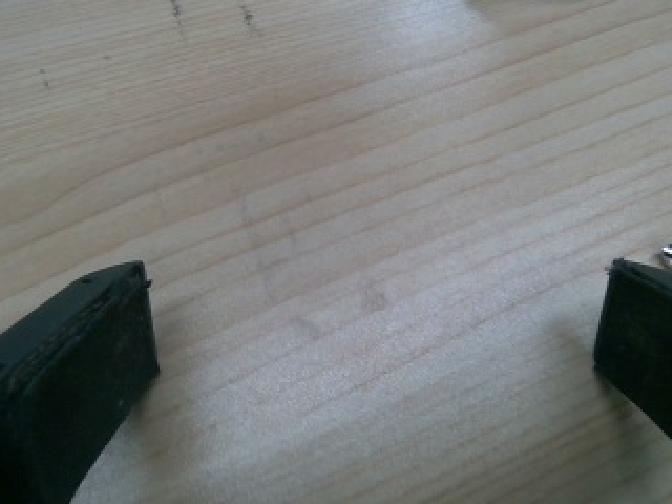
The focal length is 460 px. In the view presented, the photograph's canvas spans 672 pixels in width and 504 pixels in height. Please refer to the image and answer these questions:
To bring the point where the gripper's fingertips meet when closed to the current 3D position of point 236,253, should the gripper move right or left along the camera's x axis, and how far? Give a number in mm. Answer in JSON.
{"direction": "left", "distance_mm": 31}

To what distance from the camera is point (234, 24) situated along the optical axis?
0.143 meters

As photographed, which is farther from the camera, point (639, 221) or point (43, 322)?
point (639, 221)

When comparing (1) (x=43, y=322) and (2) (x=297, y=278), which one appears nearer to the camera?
(1) (x=43, y=322)

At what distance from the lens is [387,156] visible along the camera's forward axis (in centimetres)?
12.0

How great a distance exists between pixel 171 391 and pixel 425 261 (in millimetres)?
62

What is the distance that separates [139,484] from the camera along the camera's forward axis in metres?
0.086

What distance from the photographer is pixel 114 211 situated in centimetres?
11.2

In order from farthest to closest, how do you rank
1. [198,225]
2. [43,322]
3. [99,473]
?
[198,225]
[99,473]
[43,322]

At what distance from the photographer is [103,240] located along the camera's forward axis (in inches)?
4.28

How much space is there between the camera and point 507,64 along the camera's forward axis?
135 mm

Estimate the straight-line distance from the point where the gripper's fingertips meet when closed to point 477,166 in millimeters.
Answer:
42

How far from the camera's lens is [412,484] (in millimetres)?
86

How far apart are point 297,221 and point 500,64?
0.259 ft

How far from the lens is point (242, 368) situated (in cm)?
9.5

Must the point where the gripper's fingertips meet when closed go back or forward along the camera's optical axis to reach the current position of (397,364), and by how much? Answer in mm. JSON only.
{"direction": "back", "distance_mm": 18}

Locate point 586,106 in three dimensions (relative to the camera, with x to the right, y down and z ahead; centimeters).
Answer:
(7.0, -4.1, 12.8)

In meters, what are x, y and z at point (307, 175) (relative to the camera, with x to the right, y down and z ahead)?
(-0.007, -0.020, 0.117)

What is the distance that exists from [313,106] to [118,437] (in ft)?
0.310

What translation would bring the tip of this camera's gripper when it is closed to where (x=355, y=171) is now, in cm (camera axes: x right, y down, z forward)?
(-0.2, -2.8, 0.4)

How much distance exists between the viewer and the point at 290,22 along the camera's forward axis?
0.469ft

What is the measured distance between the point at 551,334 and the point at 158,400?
0.084 m

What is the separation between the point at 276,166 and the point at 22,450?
8.3 centimetres

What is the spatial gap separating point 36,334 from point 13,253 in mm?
62

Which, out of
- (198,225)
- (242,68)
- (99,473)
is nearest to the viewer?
(99,473)

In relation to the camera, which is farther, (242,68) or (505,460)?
(242,68)

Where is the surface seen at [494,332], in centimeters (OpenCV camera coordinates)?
(3.4, 1.7, 9.9)
